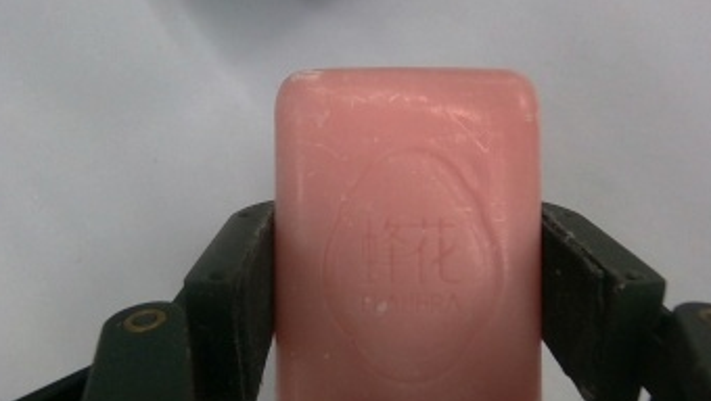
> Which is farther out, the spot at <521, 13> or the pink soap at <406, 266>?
The spot at <521, 13>
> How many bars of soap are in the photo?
One bar
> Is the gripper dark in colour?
Yes, the gripper is dark, close to black.
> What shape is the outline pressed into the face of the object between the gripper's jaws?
The outline is an oval.
